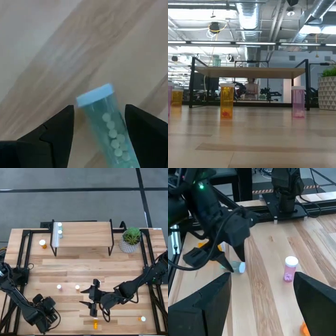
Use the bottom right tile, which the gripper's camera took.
Estimate how far the bottle at [237, 267] sits to the left or right of the gripper tips. Tell me briefly.
From here, 0.041 m left.
Please report the distance between the lens and the bottle at [237, 267]. Tell me briefly.
Somewhere near 0.388 m.
